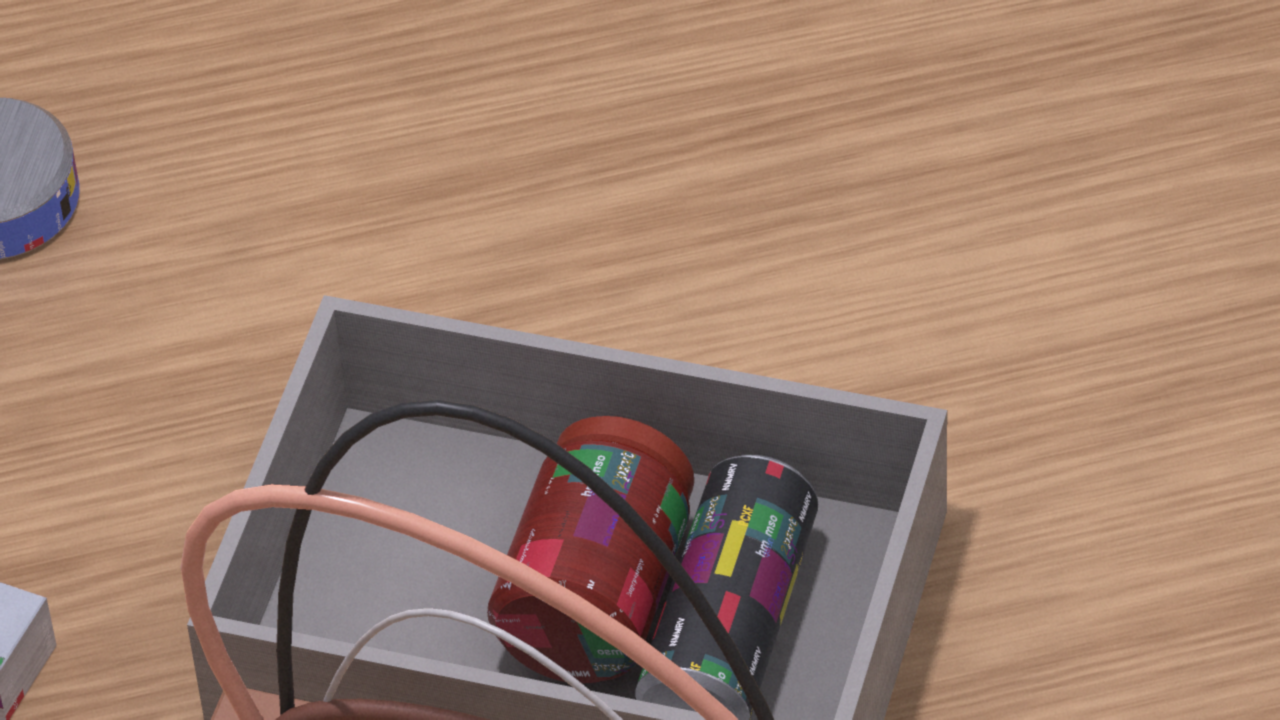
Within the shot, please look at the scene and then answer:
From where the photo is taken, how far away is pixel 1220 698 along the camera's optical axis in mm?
2339

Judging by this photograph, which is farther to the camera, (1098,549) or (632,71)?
(632,71)

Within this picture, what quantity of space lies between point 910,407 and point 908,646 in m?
0.11

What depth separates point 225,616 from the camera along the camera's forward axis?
232.7 cm

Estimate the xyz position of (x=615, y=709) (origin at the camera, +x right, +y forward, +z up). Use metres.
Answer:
(-0.011, 2.257, -0.153)

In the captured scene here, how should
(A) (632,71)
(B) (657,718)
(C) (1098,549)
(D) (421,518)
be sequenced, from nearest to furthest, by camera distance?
(D) (421,518), (B) (657,718), (C) (1098,549), (A) (632,71)

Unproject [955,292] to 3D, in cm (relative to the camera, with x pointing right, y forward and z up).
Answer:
(15.3, 250.4, 3.3)

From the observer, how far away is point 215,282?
2.53m

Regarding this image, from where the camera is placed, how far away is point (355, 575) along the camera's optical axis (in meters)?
2.40

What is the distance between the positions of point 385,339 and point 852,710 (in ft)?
1.04

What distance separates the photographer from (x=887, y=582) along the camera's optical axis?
229.6 centimetres

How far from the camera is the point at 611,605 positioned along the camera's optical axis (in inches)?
90.68

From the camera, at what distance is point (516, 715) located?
2280mm

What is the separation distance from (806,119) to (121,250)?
1.140 ft

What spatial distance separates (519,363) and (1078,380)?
0.27 metres

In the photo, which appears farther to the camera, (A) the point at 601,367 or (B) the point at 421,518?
(A) the point at 601,367

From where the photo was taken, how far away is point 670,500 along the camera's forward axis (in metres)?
2.35

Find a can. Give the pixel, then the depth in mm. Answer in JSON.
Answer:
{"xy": [735, 576], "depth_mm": 2326}
